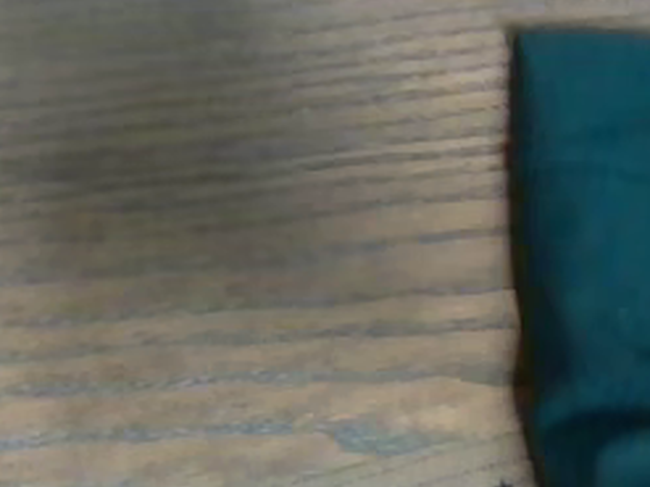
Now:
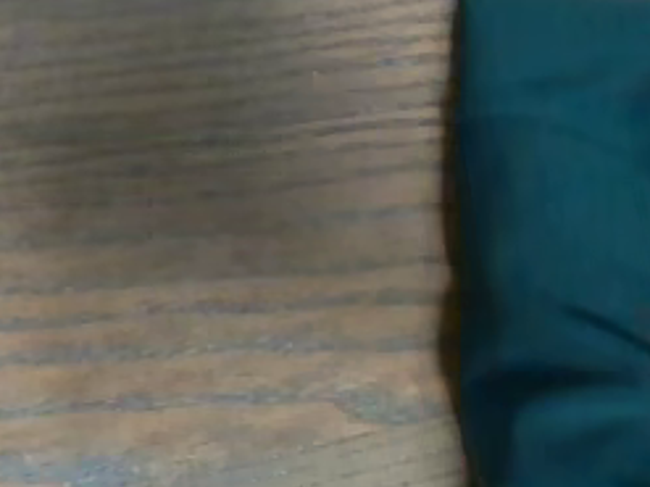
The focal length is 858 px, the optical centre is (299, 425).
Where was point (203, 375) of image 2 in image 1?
[198, 406]
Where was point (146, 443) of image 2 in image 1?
[141, 474]
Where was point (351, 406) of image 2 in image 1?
[344, 437]
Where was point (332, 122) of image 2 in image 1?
[325, 157]
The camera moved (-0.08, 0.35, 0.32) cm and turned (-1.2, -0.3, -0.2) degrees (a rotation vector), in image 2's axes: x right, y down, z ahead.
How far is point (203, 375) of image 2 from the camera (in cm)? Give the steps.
Same point in image 1: (198, 406)
Lens distortion: small
Corrected for the turn = (198, 406) rotated by (1.2, 0.3, 0.2) degrees = (203, 388)
Parallax in y = 388 - 375 = 13 px
Pixels from centre = 388 - 425 = -37 px
Depth = (focal length × move down - pixels from centre × move ahead) / parallax = (858 × 0.35 - (-37) × 0.32) / 13 = (300.3 - (-11.84)) / 13 = 312.14 / 13 = 24.0 cm
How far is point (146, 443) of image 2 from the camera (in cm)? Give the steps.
Same point in image 1: (141, 474)
Lens distortion: small
Corrected for the turn = (141, 474) rotated by (1.2, 0.3, 0.2) degrees = (146, 455)
Parallax in y = 455 - 443 = 12 px
Pixels from centre = 455 - 425 = 30 px
Depth = (focal length × move down - pixels from centre × move ahead) / parallax = (858 × 0.35 - 30 × 0.32) / 12 = (300.3 - 9.6) / 12 = 290.7 / 12 = 24.2 cm
